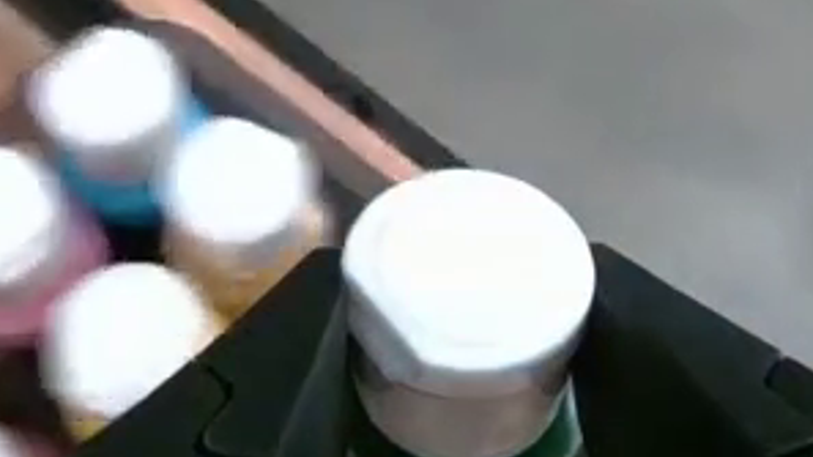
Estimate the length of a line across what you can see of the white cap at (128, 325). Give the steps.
Physical size ≈ 2.9 cm
Endpoints: (48, 390), (185, 281)
Size in the image = √((185 - 48)² + (390 - 281)²) = 175 px
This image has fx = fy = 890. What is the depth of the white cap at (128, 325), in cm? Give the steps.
Distance = focal length × physical size / size in the image = 890 × 2.9 / 175 = 14.7 cm
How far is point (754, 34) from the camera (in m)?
1.405
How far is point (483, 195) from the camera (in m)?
0.102
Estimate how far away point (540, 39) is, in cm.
137.4
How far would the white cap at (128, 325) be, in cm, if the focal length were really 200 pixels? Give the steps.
Distance = focal length × physical size / size in the image = 200 × 2.9 / 175 = 3.3 cm
